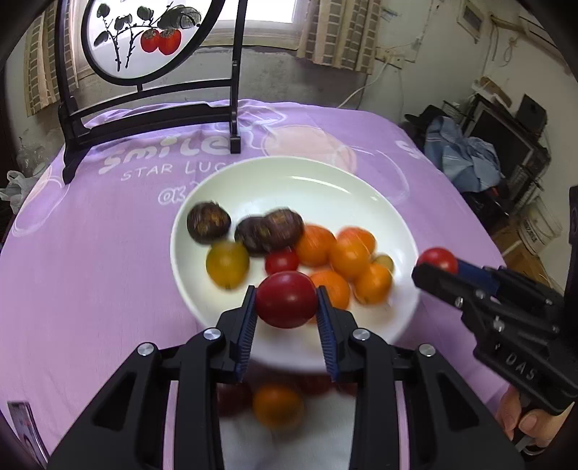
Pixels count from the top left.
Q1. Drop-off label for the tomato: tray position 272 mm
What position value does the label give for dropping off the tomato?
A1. The label gives a tray position of 272 mm.

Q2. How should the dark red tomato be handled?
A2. Hold it gently, with just enough force to keep it from slipping, so that it doesn't get squashed.

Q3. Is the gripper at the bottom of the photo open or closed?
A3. It is partly closed, with a dark red tomato held between its two black fingers.

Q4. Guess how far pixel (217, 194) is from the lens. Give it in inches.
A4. 9.4 in.

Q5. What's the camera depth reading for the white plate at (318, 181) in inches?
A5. 11.4 in.

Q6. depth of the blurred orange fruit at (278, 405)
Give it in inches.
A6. 4.7 in.

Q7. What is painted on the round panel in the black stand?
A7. Red fruits with stems and leaves

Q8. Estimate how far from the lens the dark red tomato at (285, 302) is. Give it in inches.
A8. 3.9 in.

